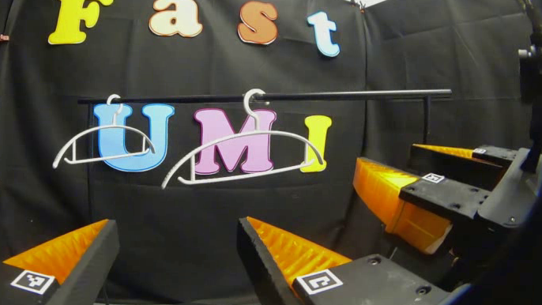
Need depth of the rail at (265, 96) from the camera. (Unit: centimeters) 49.7
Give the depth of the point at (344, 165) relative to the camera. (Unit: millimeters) 1358
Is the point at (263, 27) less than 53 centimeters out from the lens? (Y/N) N
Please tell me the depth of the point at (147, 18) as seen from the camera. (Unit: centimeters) 81.1
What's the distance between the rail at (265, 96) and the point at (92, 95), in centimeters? 72.6
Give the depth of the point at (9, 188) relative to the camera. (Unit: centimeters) 62.3
